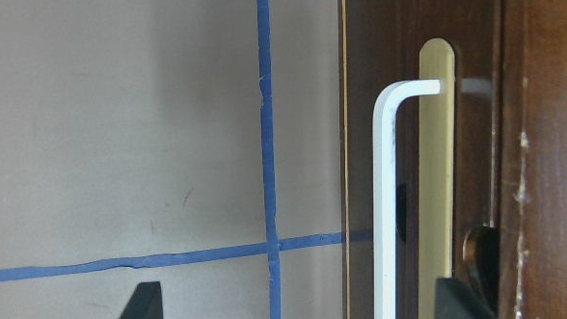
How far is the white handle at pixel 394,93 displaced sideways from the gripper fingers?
2.1 inches right
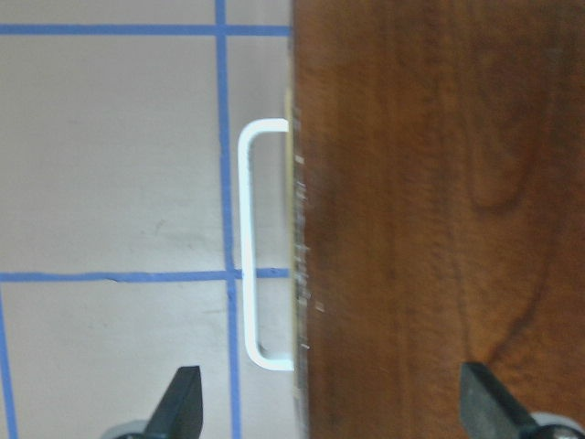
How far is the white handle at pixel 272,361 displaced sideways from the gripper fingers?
1.5 inches left
